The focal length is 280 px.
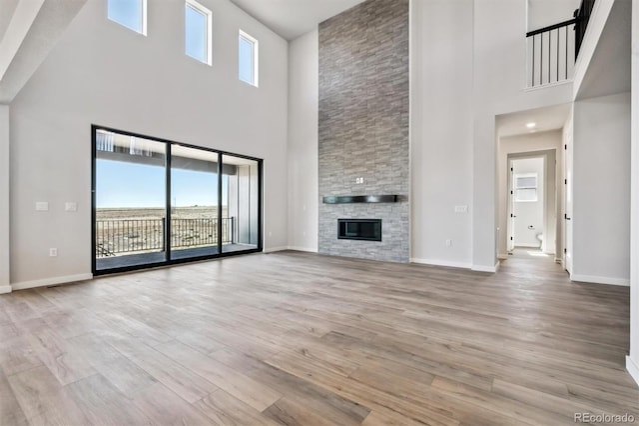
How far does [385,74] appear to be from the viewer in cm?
616

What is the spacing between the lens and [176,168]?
18.3 ft

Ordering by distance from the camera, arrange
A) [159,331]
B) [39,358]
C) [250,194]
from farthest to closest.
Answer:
[250,194]
[159,331]
[39,358]

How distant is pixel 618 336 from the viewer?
2.31m

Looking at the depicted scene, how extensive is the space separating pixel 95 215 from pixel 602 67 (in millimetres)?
7112

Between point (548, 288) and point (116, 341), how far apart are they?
16.2ft

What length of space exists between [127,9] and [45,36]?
3404 millimetres

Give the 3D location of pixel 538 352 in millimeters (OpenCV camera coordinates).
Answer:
(1580, 1004, 2053)

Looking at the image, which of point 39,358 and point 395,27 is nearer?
point 39,358

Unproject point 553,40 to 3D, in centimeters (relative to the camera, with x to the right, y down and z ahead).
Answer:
(395, -291, 480)

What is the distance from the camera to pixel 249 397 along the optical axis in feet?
5.08

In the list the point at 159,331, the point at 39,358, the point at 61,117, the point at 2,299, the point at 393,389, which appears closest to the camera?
the point at 393,389

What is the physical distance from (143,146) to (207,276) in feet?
8.75

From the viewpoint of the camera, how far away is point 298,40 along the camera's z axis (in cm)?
780

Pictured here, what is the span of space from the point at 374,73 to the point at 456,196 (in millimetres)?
3229

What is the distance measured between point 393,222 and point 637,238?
13.9 ft

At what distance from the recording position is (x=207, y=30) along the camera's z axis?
6.06 m

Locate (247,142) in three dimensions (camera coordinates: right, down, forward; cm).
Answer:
(-173, -168, 680)

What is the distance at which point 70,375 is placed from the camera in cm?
175

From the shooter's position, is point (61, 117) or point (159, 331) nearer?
point (159, 331)

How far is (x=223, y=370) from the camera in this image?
1.81m

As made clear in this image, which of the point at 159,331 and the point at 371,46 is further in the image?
the point at 371,46

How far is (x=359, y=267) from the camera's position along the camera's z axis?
5.30m
